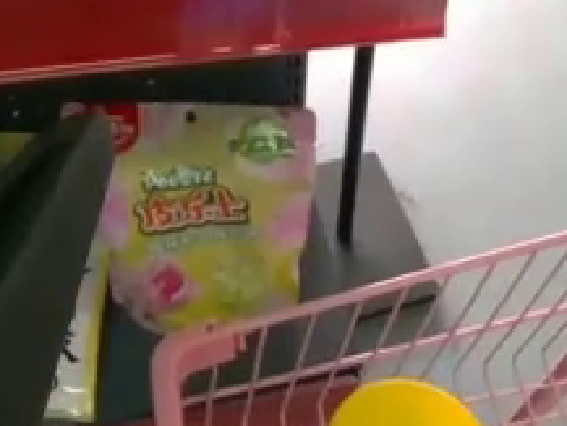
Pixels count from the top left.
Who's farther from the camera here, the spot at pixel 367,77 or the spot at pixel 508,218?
the spot at pixel 508,218
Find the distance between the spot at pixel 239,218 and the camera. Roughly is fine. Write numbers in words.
sixty centimetres
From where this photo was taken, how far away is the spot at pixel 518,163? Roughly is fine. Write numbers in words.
one hundred fifty-three centimetres
